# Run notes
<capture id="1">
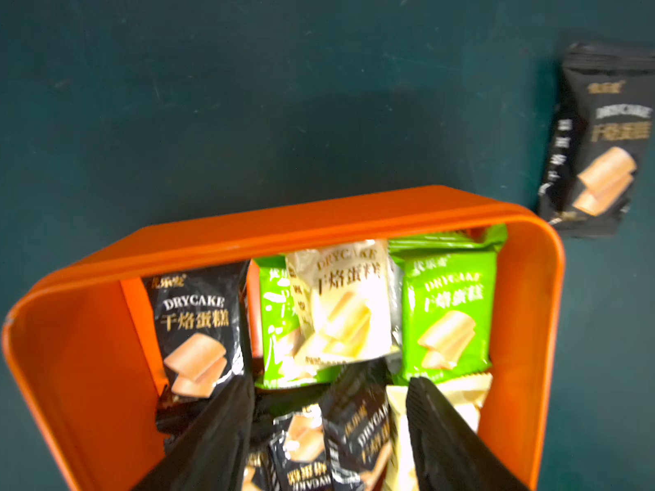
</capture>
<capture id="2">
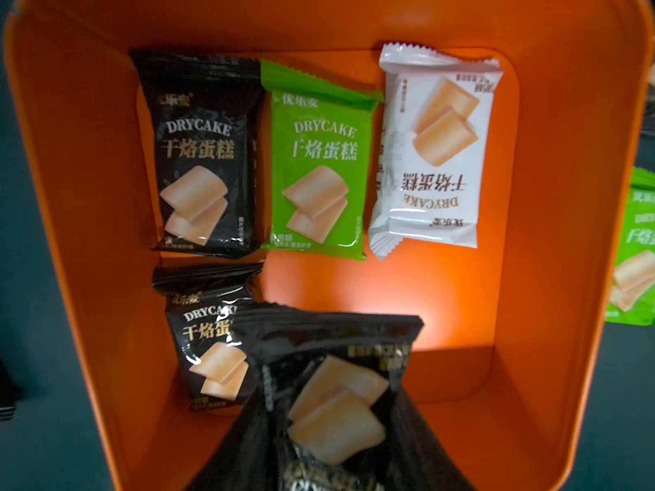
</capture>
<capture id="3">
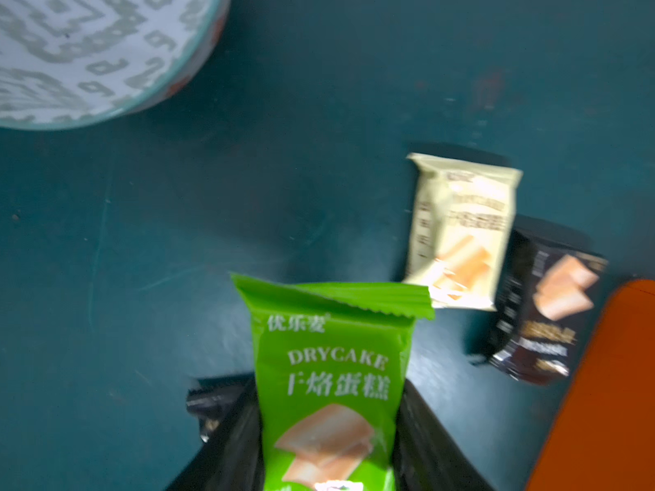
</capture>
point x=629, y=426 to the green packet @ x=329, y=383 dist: 0.18 meters
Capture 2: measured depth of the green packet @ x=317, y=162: 0.12 meters
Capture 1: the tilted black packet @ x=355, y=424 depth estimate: 0.13 meters
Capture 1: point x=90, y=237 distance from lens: 0.13 meters
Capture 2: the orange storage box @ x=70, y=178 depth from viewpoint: 0.10 meters
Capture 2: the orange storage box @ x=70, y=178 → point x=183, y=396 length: 0.12 meters
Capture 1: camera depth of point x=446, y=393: 0.14 meters
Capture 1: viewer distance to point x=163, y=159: 0.12 meters
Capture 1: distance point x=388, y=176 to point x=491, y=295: 0.07 meters
